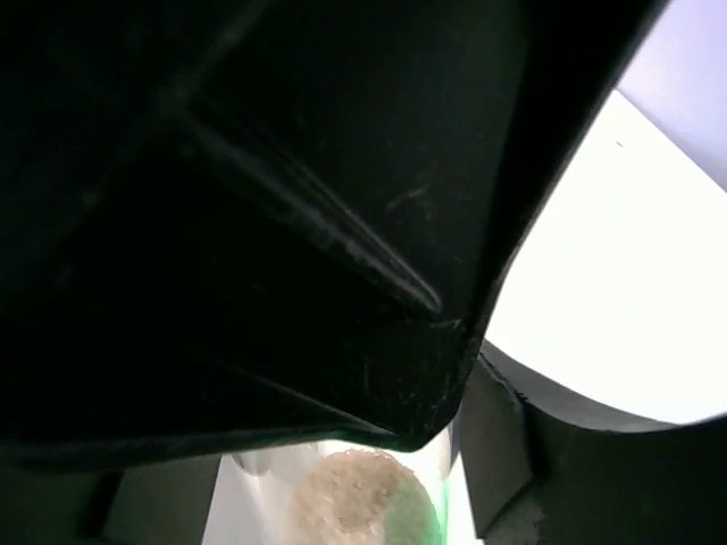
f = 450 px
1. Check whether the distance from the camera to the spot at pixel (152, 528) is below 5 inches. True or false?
true
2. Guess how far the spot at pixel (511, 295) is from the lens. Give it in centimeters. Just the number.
37.6
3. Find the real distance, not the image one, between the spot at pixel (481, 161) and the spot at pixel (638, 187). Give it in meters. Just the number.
0.495
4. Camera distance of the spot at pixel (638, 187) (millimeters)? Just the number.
454
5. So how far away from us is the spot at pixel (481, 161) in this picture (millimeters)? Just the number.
49
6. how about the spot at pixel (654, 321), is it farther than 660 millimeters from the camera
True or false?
false
